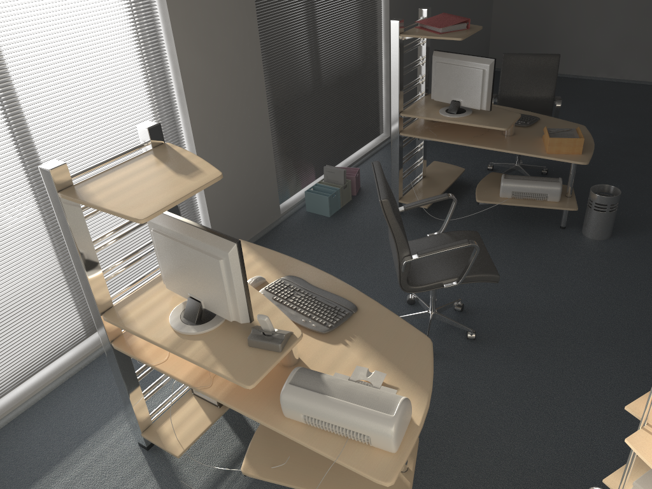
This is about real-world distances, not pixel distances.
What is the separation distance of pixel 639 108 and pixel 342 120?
146 inches

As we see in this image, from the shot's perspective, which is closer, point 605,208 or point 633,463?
point 633,463

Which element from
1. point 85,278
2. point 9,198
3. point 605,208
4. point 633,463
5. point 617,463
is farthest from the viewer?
point 605,208

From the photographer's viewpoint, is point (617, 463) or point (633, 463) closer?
point (633, 463)

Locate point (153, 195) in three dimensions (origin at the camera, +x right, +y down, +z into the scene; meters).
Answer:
(-0.62, -0.17, 2.03)

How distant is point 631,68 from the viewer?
24.2 ft

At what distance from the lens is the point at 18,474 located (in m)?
2.82

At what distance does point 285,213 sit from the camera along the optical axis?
16.1 feet

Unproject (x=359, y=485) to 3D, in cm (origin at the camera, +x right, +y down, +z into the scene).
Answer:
(14, 99, 232)

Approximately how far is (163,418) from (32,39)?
6.78 feet

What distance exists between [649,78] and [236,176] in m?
5.98

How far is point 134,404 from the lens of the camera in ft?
8.93

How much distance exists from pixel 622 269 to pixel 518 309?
912mm

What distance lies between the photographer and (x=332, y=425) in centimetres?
197

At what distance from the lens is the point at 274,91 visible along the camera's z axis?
4488 millimetres

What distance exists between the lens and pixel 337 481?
234 cm

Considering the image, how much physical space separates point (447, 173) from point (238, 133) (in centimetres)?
201

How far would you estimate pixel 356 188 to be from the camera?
519 cm

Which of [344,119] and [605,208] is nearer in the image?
[605,208]

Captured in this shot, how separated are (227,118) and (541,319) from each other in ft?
8.24

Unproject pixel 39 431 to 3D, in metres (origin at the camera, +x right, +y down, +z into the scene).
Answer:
(-1.54, 1.01, 3.04)

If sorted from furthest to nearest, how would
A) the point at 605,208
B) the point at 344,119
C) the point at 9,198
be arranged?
1. the point at 344,119
2. the point at 605,208
3. the point at 9,198

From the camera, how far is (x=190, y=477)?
2.73 meters
